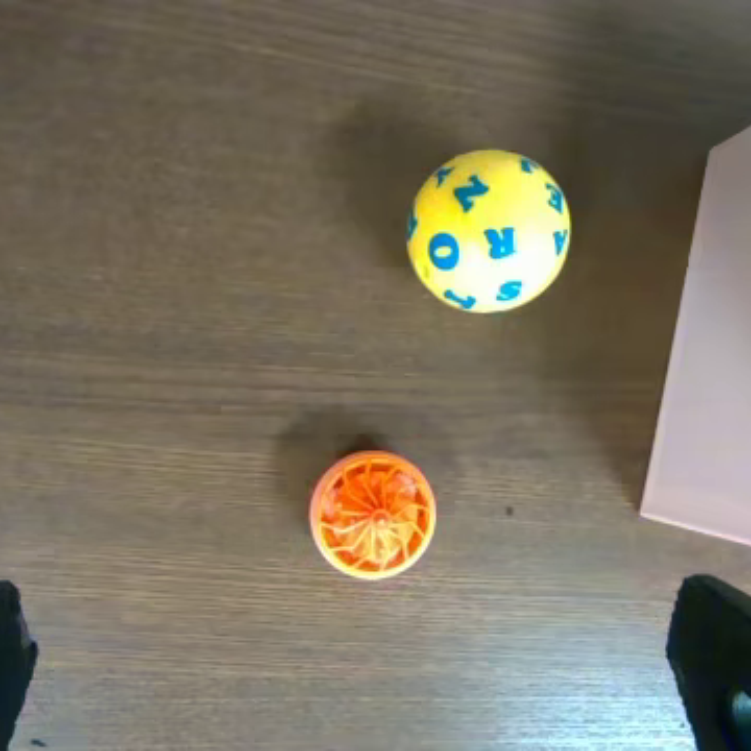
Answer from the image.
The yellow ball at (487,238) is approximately six centimetres in width.
